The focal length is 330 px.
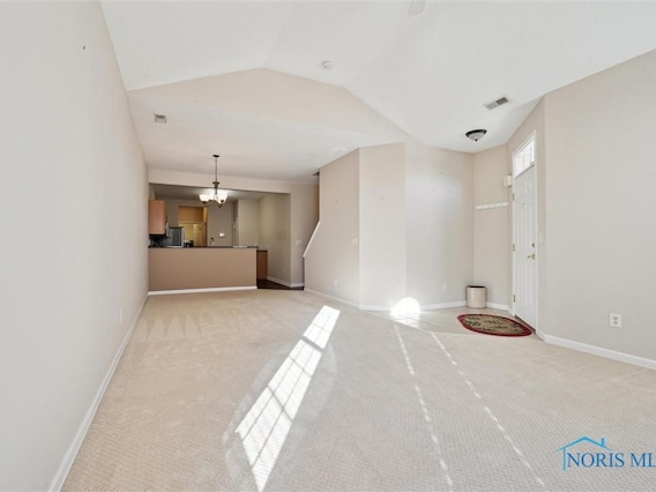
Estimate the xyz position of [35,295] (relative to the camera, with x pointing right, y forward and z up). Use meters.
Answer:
(-1.09, 1.18, -0.18)

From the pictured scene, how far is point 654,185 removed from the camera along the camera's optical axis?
3.01m

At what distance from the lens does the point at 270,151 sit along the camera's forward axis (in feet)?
18.6

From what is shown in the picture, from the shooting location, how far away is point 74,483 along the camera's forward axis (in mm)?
1423

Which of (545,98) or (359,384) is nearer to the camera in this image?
(359,384)

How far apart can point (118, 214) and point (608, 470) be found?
378 cm

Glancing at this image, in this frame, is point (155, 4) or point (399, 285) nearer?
point (155, 4)

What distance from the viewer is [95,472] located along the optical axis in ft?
4.91

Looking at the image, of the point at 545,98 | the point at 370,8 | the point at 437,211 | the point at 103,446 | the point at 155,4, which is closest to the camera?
the point at 103,446

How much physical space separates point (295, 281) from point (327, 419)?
6646 mm

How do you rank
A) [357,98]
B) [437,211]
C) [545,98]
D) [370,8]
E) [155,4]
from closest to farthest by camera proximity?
[155,4], [370,8], [545,98], [357,98], [437,211]

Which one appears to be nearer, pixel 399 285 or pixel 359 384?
pixel 359 384

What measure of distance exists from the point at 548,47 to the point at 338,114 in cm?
239

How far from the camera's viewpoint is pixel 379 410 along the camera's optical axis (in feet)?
6.98

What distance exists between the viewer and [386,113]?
4934 millimetres

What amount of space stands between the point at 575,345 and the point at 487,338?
80 centimetres

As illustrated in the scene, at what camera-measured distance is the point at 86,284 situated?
1.87 metres

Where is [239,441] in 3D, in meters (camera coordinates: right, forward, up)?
(-0.48, 1.75, -1.05)

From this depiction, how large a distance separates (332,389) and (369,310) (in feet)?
10.1

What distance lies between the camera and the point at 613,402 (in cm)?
232

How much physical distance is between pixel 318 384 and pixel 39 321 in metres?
1.82

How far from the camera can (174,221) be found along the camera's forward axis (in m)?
11.5

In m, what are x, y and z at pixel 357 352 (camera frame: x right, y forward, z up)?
(0.29, 3.27, -1.06)
